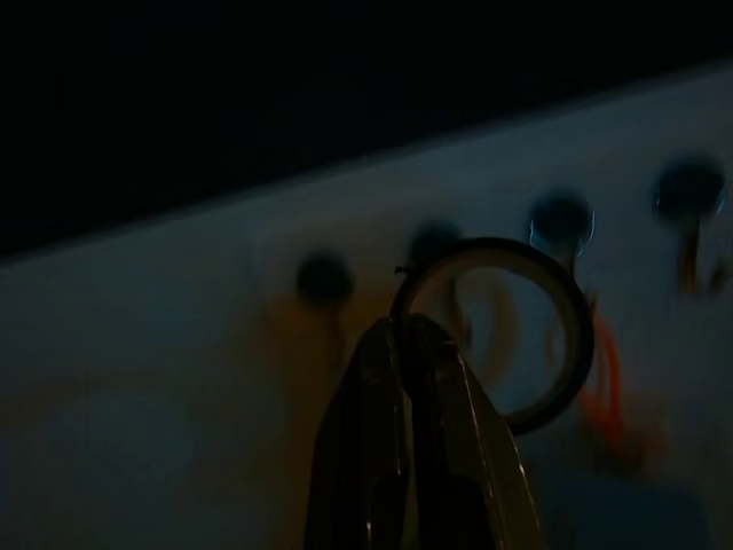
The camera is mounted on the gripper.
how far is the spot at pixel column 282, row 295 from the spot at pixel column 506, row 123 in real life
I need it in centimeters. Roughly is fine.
10 centimeters.
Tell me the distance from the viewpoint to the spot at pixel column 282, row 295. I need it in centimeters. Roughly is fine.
17 centimeters.
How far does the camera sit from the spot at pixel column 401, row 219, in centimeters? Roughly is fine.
17 centimeters.
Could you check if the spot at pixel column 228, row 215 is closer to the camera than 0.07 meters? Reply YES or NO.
NO.
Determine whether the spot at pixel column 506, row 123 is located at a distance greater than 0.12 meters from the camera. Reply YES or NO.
YES.
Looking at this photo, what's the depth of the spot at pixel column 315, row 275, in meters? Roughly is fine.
0.17 meters.
